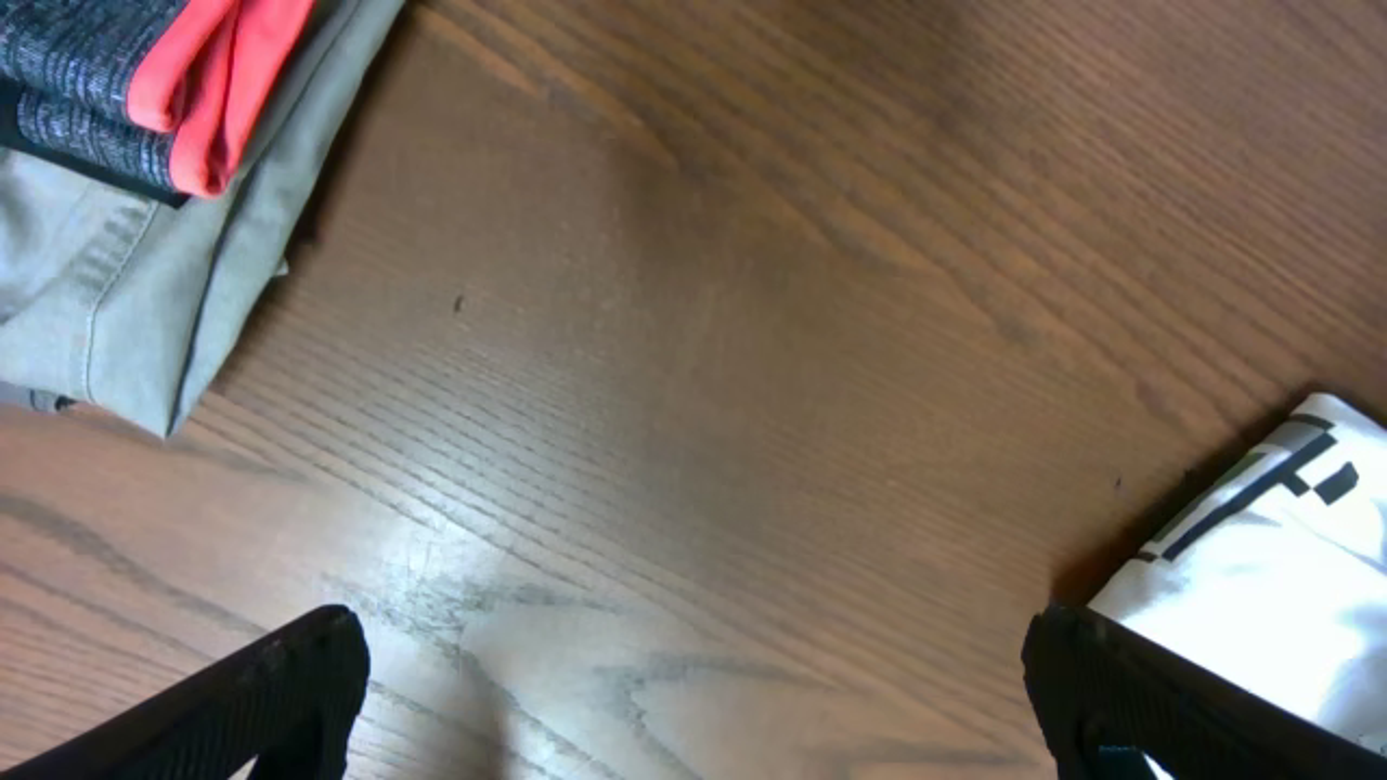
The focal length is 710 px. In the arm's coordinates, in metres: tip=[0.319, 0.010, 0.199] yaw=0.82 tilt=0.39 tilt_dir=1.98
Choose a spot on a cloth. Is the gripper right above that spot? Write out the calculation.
Cloth: at (1249, 588)
Spot straight below the gripper: (616, 420)
Offset right in the picture ≈ 0.290 m
Offset up in the picture ≈ -0.077 m
Picture right, in the arm's axes = (cos(yaw), sin(yaw)) = (cos(0.82), sin(0.82)) = (0.682, 0.731)
Picture up, in the arm's axes = (-sin(yaw), cos(yaw)) = (-0.731, 0.682)
Move = offset right × picture right + offset up × picture up = 0.290 × (0.682, 0.731) + (-0.077) × (-0.731, 0.682) = (0.254, 0.159) m
Goal = tip + move = (0.319, 0.010) + (0.254, 0.159) = (0.573, 0.169) m
Distance to move = √(0.254² + 0.159²) = 0.300 m
Lined up (within 0.02 m)? 0.300 ≥ 0.02, so no
